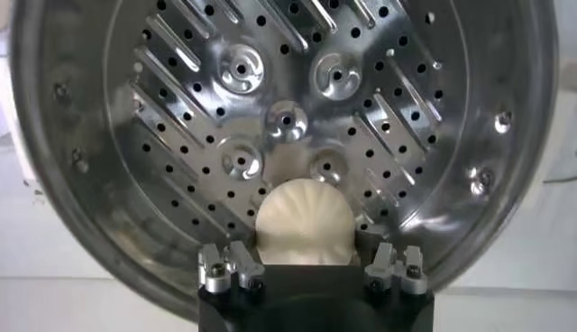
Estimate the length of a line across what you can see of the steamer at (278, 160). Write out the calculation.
Physical size ≈ 30.1 cm
Edges: (31, 160), (540, 160)
Size in pixels = 540 − 31 = 509 px
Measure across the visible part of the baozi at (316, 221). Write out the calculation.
Physical size ≈ 8.0 cm
Edges: (255, 221), (355, 221)
Size in pixels = 355 − 255 = 100 px
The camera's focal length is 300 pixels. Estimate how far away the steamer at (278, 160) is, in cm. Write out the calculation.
Depth = focal length × physical size ÷ size in pixels = 300 × 30.1 ÷ 509 = 17.7 cm
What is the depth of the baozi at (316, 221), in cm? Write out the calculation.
Depth = focal length × physical size ÷ size in pixels = 300 × 8.0 ÷ 100 = 24.0 cm
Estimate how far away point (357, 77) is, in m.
0.224
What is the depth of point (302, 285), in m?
0.149
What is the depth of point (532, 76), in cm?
16.3
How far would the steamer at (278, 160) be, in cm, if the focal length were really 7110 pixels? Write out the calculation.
Depth = focal length × physical size ÷ size in pixels = 7110 × 30.1 ÷ 509 = 420.5 cm
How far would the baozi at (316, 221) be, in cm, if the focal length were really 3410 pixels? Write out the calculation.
Depth = focal length × physical size ÷ size in pixels = 3410 × 8.0 ÷ 100 = 272.8 cm
